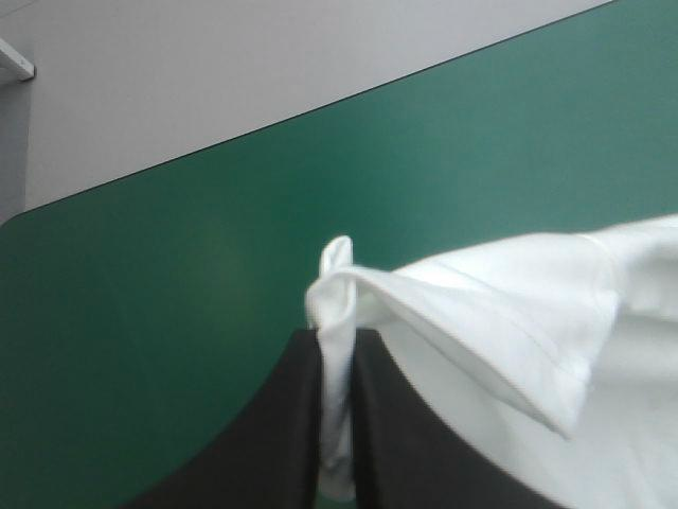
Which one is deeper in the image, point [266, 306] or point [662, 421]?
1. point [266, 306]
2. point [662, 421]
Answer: 1.
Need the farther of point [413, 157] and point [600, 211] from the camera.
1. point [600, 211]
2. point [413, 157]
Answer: 2.
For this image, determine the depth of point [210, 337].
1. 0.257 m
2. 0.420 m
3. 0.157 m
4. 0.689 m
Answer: 2.
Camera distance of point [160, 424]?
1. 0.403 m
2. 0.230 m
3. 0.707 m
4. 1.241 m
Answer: 1.
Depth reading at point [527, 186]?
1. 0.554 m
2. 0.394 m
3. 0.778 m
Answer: 2.
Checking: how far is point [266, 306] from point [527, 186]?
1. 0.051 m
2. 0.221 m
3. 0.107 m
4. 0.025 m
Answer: 2.
